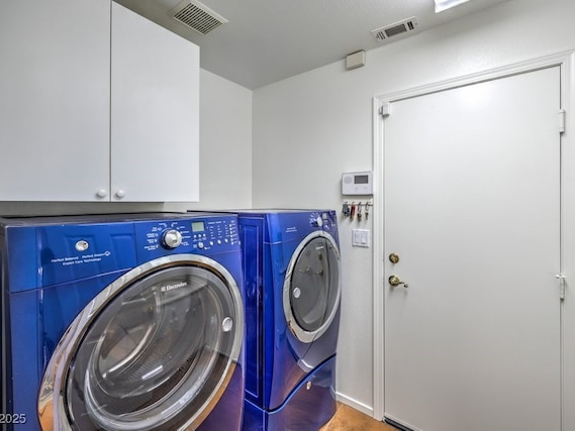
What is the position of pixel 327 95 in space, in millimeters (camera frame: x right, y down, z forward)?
(309, -912, 2198)

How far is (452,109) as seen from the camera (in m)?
1.68

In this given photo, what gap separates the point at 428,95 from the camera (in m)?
1.76

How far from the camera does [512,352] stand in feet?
4.98

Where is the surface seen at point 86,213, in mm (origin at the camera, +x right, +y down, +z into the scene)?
(-1109, -11, 1625)

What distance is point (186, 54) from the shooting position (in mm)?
1542

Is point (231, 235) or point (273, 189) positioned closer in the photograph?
point (231, 235)

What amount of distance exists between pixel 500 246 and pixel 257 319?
53.5 inches

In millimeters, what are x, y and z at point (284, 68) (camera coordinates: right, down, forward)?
(-21, -1141, 2249)

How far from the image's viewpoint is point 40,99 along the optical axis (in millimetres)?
1107

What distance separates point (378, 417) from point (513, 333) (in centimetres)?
104

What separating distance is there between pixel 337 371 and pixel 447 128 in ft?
6.03

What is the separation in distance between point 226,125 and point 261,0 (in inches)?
42.9

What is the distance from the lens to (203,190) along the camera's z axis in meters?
2.29

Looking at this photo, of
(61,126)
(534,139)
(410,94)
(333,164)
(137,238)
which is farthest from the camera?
(333,164)

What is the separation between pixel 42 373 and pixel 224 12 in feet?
5.80

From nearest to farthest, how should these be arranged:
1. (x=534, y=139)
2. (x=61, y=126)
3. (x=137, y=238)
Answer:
(x=137, y=238), (x=61, y=126), (x=534, y=139)

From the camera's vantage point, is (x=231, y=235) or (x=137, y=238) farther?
(x=231, y=235)

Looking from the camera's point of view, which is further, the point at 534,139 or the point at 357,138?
the point at 357,138

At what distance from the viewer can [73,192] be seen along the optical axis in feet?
3.94

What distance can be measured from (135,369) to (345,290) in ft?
4.69

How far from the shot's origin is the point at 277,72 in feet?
7.60

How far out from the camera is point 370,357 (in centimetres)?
201
